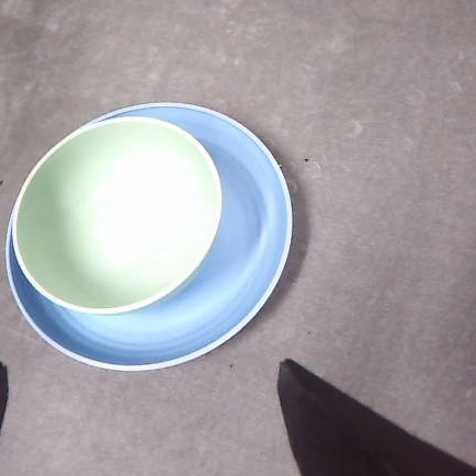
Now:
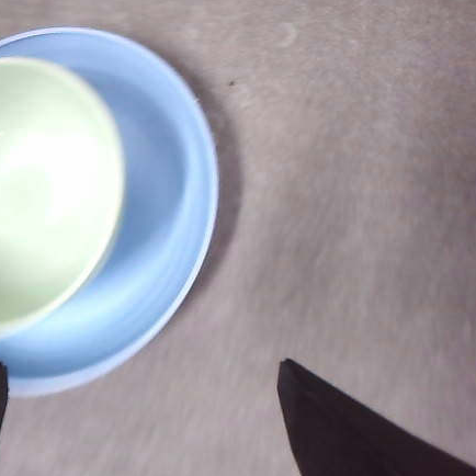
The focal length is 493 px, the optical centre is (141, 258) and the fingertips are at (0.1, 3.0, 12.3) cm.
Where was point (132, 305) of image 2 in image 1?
[207, 319]
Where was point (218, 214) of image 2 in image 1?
[288, 256]
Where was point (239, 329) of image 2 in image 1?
[297, 351]
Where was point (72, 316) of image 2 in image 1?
[152, 322]
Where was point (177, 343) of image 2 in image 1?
[243, 354]
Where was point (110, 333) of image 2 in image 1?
[186, 338]
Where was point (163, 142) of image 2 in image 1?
[247, 197]
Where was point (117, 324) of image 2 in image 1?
[193, 330]
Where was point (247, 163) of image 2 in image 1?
[314, 221]
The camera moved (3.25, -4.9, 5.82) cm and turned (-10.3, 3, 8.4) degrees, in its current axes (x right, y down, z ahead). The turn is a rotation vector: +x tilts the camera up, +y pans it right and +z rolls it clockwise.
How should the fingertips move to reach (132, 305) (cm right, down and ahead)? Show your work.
Same point in image 1: (207, 319)
Lens distortion: small
Corrected for the turn = (207, 319) rotated by (10.3, -3, -8.4) degrees = (182, 222)
Shift in y = 222 - 305 = -83 px
Pixels from centre = 222 - 258 = -36 px
Depth = (focal length * move down - pixels from centre * move ahead) / shift = (493 * (-4.9) - (-36) * 5.82) / (-83) = (-2415.7 - (-209.52)) / (-83) = -2206.18 / (-83) = 26.6 cm
Right of the camera = (x - centre x) * depth / focal length = (132 - 141) * 26.6 / 493 = -0.5 cm
Down from the camera = (y - centre y) * depth / focal length = (305 - 258) * 26.6 / 493 = 2.5 cm
From the fingertips = (right, down, depth) - fingertips = (-0.5, 2.5, 26.6) - (0.1, 3.0, 12.3) = (-0.6, -0.5, 14.3) cm
Between the fingers? no
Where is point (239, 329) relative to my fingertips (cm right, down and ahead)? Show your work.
Same point in image 1: (297, 351)
Lens distortion: small
Corrected for the turn = (297, 351) rotated by (10.3, -3, -8.4) degrees = (272, 240)
Shift in y = 240 - 329 = -89 px
Pixels from centre = 240 - 258 = -18 px
Depth = (focal length * move down - pixels from centre * move ahead) / shift = (493 * (-4.9) - (-18) * 5.82) / (-89) = (-2415.7 - (-104.76)) / (-89) = -2310.94 / (-89) = 26.0 cm
Right of the camera = (x - centre x) * depth / focal length = (239 - 141) * 26.0 / 493 = 5.2 cm
Down from the camera = (y - centre y) * depth / focal length = (329 - 258) * 26.0 / 493 = 3.7 cm
From the fingertips = (right, down, depth) - fingertips = (5.2, 3.7, 26.0) - (0.1, 3.0, 12.3) = (5.1, 0.7, 13.7) cm
Between the fingers? no
